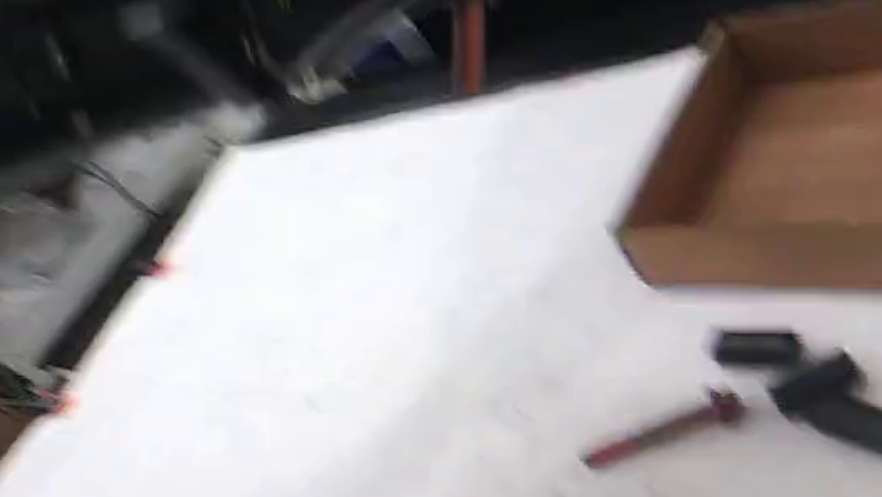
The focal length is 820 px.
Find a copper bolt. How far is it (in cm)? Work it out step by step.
Location: (724, 407)
Edge pixels: (596, 448), (740, 401)
Size in the image = √((740 - 596)² + (448 - 401)²) = 151 px
Real size ≈ 6.6 cm
Distance from the camera = focal length · real size / size in the image = 820 · 6.6 / 151 = 35.8 cm
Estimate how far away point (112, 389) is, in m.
0.69
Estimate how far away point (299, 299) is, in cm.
60.1
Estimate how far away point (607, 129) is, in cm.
51.2
